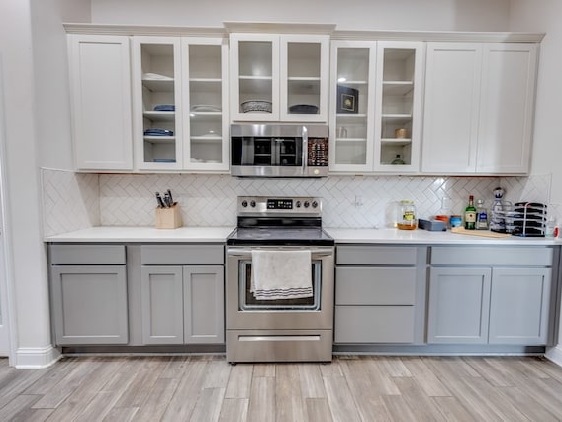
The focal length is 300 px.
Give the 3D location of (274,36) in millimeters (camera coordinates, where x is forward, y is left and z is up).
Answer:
(2342, 50, 1365)

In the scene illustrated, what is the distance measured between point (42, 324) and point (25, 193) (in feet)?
3.06

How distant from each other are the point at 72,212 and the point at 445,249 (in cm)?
293

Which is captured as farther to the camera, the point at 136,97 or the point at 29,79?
the point at 136,97

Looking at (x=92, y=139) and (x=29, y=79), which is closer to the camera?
(x=29, y=79)

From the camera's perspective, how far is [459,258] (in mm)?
2218

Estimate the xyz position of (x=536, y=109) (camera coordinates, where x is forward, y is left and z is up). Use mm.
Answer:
(2440, -2099, 833)

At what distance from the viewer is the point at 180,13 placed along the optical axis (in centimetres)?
270

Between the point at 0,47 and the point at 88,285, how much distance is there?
1.72 meters

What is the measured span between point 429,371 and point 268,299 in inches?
49.6

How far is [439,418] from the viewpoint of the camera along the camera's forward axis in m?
1.68

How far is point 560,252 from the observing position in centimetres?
219

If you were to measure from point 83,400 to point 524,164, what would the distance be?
3.64m

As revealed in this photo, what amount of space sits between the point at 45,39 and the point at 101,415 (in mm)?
2510

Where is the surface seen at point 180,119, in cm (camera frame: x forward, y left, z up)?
(247, 82, 75)

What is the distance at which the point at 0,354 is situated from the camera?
2.27m

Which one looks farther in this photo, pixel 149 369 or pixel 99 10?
pixel 99 10

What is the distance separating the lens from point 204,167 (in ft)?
8.26

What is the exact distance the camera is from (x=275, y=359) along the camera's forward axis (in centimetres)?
219

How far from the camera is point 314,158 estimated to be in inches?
95.0

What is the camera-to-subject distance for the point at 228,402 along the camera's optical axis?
181 cm
